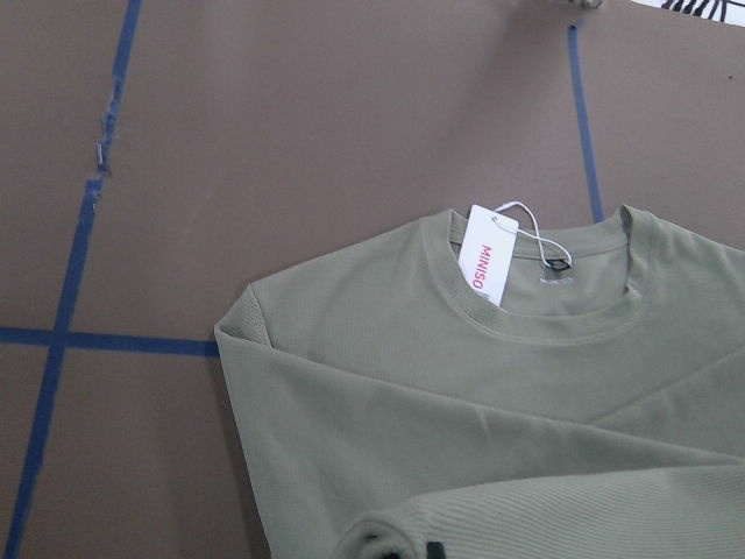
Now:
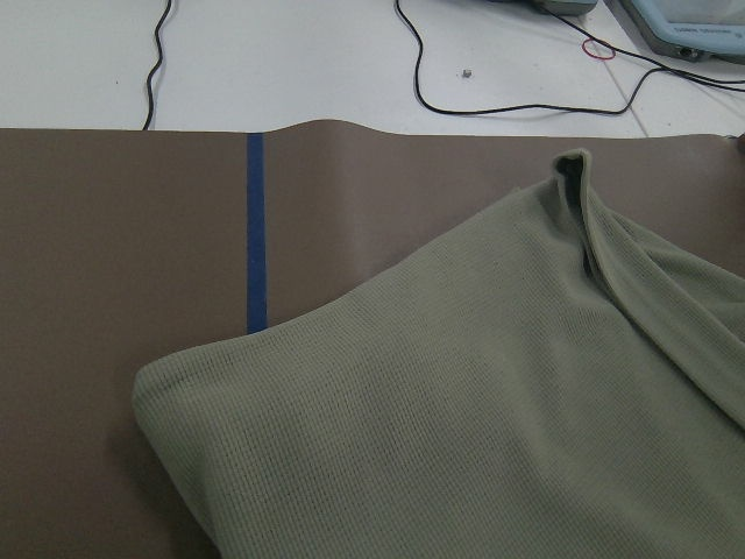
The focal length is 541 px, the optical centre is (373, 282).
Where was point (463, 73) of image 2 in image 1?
out of view
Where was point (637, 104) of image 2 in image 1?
out of view
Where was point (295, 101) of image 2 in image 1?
out of view
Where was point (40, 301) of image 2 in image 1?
out of view
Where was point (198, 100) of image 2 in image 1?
out of view
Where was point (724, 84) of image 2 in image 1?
out of view
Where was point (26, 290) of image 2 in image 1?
out of view
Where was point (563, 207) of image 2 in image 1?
out of view
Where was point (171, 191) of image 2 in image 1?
out of view
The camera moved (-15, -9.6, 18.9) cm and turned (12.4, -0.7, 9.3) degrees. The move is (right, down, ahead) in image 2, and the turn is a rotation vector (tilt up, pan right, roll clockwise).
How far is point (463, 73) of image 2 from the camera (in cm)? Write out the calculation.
Match in image 1: out of view, so can't triangulate
Depth ≈ 60.1 cm
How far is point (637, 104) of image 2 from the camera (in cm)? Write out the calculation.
Match in image 1: out of view, so can't triangulate
Depth ≈ 61.1 cm
